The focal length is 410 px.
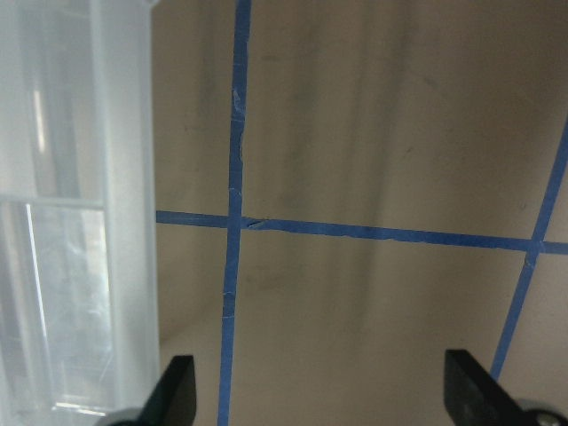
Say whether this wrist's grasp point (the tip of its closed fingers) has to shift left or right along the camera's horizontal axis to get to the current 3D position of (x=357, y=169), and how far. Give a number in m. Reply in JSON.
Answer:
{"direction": "right", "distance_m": 0.040}

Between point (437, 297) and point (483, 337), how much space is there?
59mm

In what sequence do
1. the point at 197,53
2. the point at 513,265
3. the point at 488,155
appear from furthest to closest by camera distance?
1. the point at 513,265
2. the point at 488,155
3. the point at 197,53

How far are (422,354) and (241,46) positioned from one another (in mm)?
288

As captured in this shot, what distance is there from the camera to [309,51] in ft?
0.90

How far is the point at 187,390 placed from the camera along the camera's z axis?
136mm

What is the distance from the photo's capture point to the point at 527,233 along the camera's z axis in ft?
1.05

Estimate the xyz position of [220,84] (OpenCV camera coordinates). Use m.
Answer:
(-0.044, -0.087, 0.281)

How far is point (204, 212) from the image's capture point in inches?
12.24

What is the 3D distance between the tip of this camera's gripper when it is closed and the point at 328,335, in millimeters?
196

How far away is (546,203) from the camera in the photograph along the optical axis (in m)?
0.31

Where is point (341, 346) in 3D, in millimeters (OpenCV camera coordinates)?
(47, 114, 353)

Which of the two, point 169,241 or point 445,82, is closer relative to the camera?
point 445,82

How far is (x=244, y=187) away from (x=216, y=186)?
0.02 m

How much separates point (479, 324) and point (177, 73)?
1.016 ft

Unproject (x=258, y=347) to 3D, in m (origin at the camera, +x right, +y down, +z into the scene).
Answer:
(-0.023, 0.115, 0.352)

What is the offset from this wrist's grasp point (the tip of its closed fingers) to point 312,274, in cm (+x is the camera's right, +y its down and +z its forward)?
(1.0, -0.8, 17.0)

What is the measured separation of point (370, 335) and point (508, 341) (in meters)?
0.12

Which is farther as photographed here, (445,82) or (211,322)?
(211,322)

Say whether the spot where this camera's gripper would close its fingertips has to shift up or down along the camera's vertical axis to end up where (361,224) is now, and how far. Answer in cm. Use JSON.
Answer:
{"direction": "up", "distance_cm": 4.8}

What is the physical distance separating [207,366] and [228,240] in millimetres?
120

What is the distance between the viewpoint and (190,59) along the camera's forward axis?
0.28m

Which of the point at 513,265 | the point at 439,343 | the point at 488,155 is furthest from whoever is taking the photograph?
the point at 439,343

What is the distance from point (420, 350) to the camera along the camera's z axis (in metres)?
0.35

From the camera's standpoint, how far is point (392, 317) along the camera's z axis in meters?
0.34

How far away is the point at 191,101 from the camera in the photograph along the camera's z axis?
284 mm
